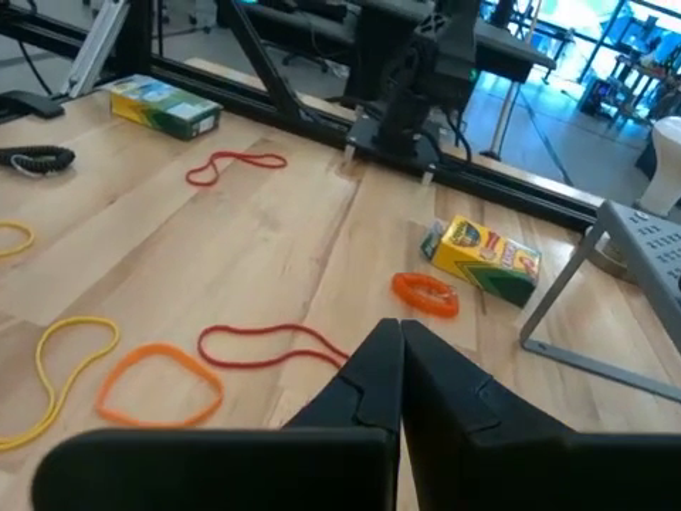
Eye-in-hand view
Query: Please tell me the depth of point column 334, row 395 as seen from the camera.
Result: 2.7 inches
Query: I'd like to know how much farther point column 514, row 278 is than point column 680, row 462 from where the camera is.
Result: 15.0 inches
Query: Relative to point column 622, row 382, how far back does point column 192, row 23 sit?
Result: 148.5 inches
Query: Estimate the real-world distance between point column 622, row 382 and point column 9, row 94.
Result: 25.2 inches
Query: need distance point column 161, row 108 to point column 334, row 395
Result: 20.2 inches
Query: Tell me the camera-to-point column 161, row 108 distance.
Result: 20.0 inches
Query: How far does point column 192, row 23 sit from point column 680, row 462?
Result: 188.7 inches
